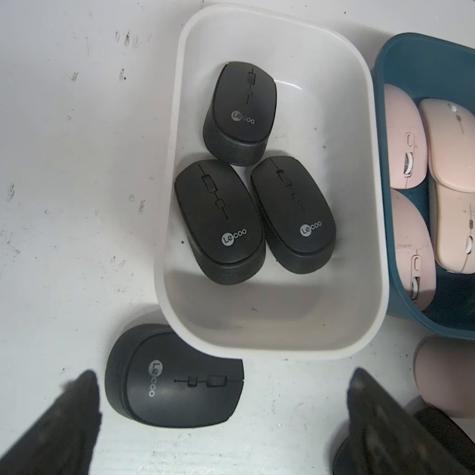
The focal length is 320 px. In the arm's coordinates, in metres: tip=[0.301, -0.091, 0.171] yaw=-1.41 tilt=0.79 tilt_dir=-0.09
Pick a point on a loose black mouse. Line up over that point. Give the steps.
Loose black mouse: at (172, 381)
Going straight down, the gripper lands at: (175, 339)
Error right in the picture ≈ -0.002 m
Error up in the picture ≈ -0.024 m
Picture right, in the arm's axes = (cos(yaw), sin(yaw)) = (cos(-1.41), sin(-1.41)) = (0.160, -0.987)
Picture up, in the arm's axes = (-sin(yaw), cos(yaw)) = (0.987, 0.160)
Move = error right × picture right + error up × picture up = -0.002 × (0.160, -0.987) + (-0.024) × (0.987, 0.160) = (-0.024, -0.002) m
New position = tip + move = (0.301, -0.091) + (-0.024, -0.002) = (0.277, -0.093) m
Distance to move = √((-0.024)² + (-0.002)²) = 0.024 m
Already lined up (within 0.02 m)? 0.024 ≥ 0.02, so no
